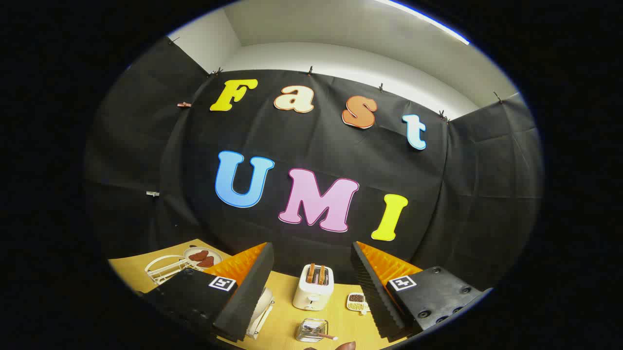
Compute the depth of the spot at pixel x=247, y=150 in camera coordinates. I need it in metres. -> Close to 0.755 metres.
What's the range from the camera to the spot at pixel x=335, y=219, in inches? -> The camera is 29.5 inches from the spot at pixel x=335, y=219.
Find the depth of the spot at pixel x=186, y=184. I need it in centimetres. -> 72.4 centimetres or so.
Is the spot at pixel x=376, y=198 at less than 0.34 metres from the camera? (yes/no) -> no
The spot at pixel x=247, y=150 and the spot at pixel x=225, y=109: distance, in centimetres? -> I'd say 38.1 centimetres.
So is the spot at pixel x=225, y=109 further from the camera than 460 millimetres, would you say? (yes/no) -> yes
